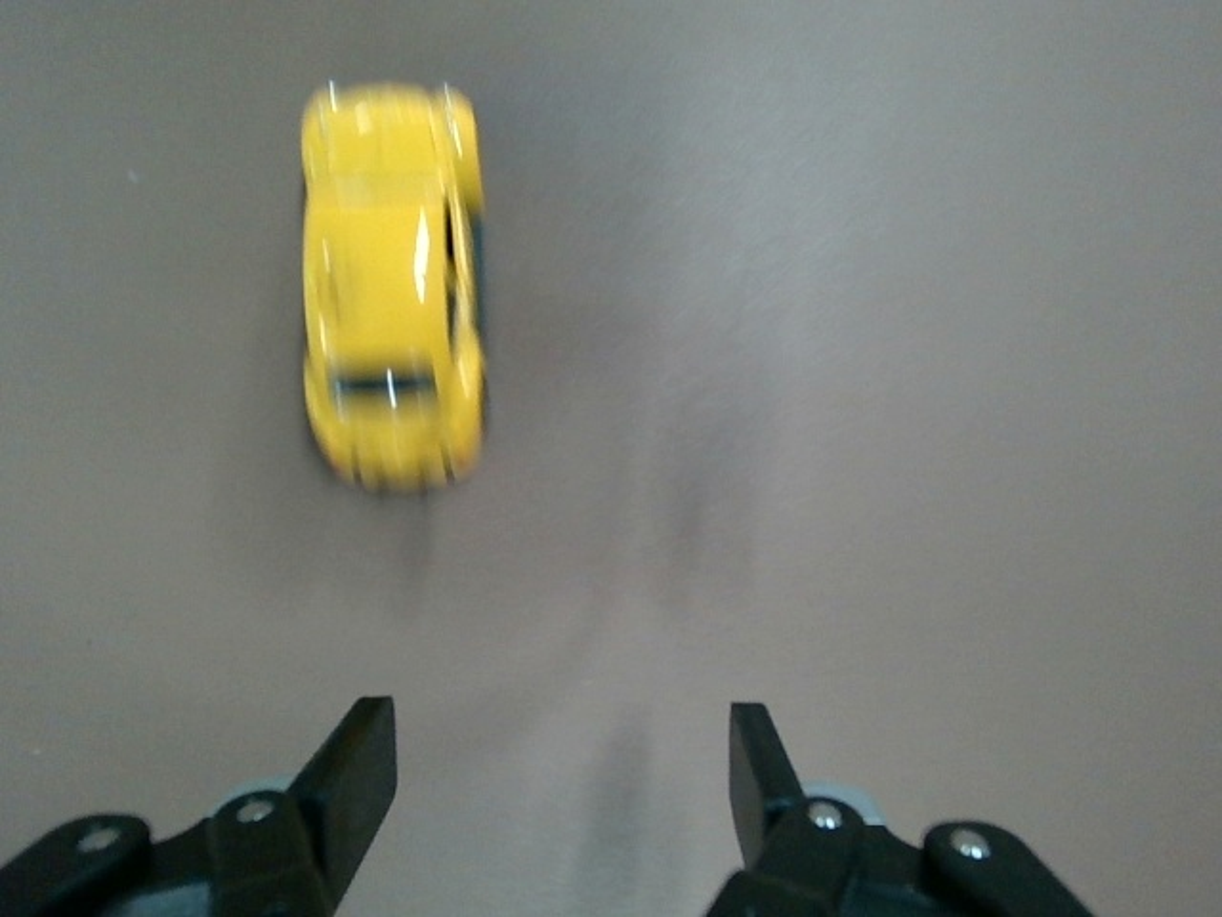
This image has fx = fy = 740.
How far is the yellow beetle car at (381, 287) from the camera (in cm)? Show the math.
Actual span ≈ 4.1 cm
Endpoints: (303, 288), (475, 286)
Span in the image = sqrt((475 - 303)^2 + (288 - 286)^2) = 172 px
Depth = focal length * actual span / span in the image = 740 * 4.1 / 172 = 17.6 cm
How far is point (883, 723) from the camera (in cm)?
21.7
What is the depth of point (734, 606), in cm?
21.7
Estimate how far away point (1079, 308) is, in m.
0.234
